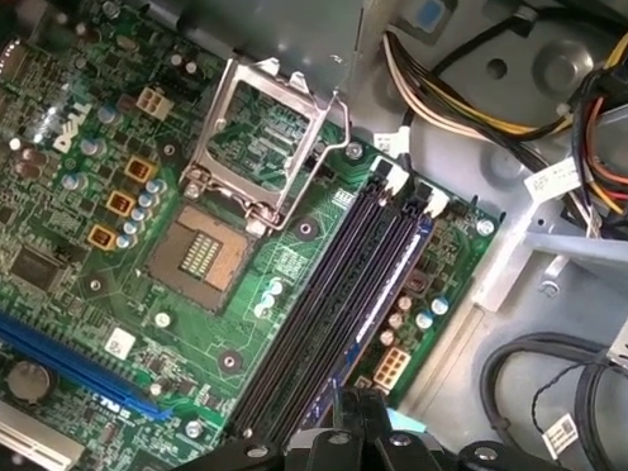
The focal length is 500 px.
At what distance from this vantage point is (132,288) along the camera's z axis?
9.57 inches

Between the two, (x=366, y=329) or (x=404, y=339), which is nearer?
(x=366, y=329)

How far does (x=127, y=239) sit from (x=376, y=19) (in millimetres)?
148

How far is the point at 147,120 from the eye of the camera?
23.8 cm

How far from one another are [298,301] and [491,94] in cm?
13.8

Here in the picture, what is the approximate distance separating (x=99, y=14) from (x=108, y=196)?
85mm

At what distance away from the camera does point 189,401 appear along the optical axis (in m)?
0.245

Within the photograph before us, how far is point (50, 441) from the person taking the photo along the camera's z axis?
23.7 centimetres

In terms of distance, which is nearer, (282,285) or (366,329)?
(366,329)

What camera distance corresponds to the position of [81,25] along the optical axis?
8.98 inches

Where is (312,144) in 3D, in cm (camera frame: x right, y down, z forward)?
(-0.1, -3.8, 21.2)

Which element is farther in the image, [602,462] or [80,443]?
[80,443]

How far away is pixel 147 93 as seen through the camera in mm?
227

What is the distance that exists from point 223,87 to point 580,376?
8.86 inches

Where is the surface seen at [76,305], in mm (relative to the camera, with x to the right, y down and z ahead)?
(-116, 34, 244)

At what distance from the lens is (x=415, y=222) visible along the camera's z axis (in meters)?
0.231

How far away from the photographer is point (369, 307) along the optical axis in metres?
0.234

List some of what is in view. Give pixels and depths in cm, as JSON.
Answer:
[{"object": "open processor socket", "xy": [266, 129], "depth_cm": 23.8}]
